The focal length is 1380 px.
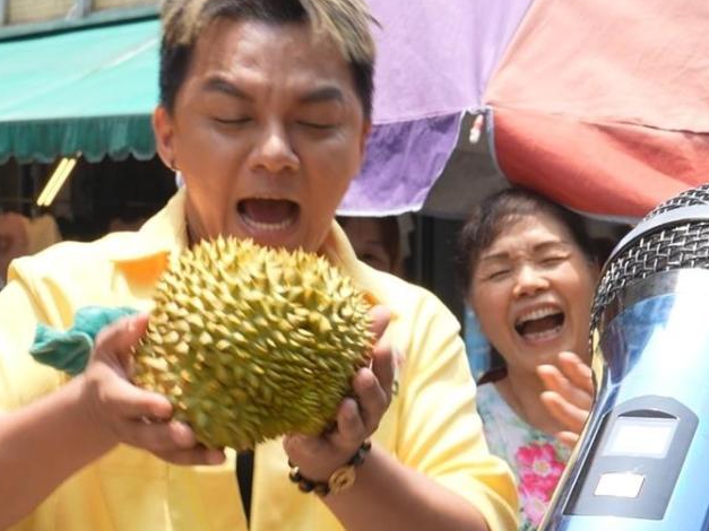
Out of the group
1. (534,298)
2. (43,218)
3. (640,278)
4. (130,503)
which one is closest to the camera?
(640,278)

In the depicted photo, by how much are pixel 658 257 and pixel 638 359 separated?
5.9 inches

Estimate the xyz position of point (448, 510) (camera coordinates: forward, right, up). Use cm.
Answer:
(178, 12, -32)

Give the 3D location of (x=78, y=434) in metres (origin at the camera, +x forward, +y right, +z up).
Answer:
(1.59, -0.32, -0.19)

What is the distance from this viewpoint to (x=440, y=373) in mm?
2002

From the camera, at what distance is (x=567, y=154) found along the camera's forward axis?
12.2 ft

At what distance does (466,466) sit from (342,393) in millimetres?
423

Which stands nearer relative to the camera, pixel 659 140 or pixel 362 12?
pixel 362 12

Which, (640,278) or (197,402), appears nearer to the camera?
(640,278)

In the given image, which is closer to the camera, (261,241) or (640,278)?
(640,278)

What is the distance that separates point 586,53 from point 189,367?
103 inches

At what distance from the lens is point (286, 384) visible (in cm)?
156

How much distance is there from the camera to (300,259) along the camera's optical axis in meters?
1.66

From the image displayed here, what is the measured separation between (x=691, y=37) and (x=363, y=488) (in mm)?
2482

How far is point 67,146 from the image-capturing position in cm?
913

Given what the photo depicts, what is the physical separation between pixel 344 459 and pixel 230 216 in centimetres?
50

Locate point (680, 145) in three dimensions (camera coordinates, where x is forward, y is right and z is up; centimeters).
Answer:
(369, 87, 32)

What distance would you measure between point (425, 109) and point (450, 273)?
10.2ft

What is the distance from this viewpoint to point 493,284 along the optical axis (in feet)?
11.8

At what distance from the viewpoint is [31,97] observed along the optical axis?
10.4m

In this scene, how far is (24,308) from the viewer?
1.91m

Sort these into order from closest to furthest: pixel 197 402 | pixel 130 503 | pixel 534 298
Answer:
1. pixel 197 402
2. pixel 130 503
3. pixel 534 298

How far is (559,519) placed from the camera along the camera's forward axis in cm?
100
